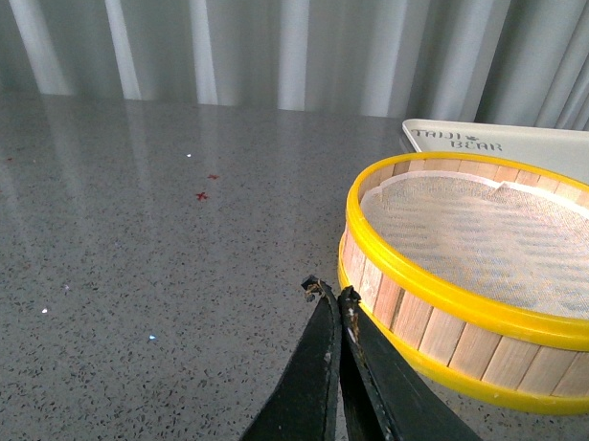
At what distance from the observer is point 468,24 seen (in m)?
0.609

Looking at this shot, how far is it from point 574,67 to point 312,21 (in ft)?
1.447

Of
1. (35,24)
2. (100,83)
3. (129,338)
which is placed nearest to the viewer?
(129,338)

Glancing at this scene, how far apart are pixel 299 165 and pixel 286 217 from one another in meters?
0.130

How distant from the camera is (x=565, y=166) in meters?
0.552

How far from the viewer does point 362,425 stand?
73mm

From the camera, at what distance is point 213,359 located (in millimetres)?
230

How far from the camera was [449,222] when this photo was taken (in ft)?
1.081

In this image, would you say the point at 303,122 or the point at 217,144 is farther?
the point at 303,122

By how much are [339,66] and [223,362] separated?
23.16 inches

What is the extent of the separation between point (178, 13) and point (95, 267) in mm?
505

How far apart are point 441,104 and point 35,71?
0.731m

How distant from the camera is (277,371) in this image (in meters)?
0.225

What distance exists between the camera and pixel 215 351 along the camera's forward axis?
0.770 feet

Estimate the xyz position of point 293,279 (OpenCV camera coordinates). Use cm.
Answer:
(-0.1, 4.6, 29.7)

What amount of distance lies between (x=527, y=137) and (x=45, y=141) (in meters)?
0.764

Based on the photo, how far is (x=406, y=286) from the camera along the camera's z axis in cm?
21.5

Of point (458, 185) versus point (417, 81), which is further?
point (417, 81)

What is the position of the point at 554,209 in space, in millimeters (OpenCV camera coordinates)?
(234, -9, 340)

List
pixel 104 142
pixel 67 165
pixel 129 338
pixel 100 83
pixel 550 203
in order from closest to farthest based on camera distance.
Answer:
pixel 129 338
pixel 550 203
pixel 67 165
pixel 104 142
pixel 100 83

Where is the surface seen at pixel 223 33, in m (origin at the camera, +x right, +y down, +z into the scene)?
(-0.117, -0.309, 0.631)

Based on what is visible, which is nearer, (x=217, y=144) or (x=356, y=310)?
(x=356, y=310)

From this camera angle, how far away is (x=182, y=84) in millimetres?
709
